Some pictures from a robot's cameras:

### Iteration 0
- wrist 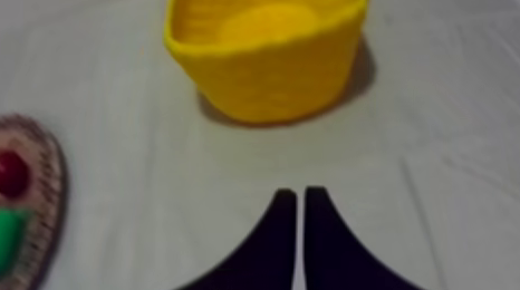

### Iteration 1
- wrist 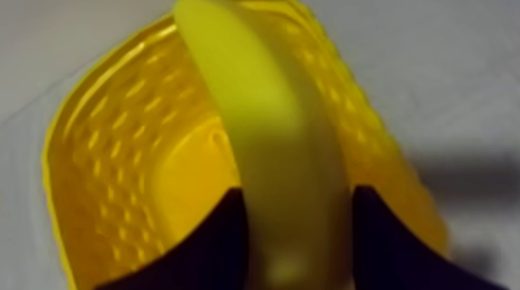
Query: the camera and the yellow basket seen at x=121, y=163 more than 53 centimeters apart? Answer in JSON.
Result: {"estimate": false}
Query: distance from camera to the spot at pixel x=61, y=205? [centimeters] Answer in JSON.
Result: {"estimate_cm": 22.8}
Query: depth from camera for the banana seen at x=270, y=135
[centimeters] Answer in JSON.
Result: {"estimate_cm": 12.6}
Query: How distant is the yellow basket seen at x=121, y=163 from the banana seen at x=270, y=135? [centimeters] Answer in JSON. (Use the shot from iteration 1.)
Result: {"estimate_cm": 20.2}
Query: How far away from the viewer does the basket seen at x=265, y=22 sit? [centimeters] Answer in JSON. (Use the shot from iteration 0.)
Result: {"estimate_cm": 52.0}
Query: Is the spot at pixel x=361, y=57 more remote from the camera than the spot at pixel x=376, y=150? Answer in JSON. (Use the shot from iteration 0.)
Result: {"estimate": true}
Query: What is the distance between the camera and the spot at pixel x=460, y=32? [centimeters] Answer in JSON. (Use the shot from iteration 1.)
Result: {"estimate_cm": 31.2}
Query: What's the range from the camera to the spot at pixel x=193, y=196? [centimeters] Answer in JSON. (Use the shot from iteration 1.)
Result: {"estimate_cm": 32.0}
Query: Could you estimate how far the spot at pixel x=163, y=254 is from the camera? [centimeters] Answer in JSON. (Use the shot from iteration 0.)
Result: {"estimate_cm": 35.9}
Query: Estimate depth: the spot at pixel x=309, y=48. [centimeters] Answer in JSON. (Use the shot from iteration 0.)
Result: {"estimate_cm": 33.8}
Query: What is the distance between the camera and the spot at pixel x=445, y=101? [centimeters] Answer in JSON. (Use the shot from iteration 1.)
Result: {"estimate_cm": 29.8}
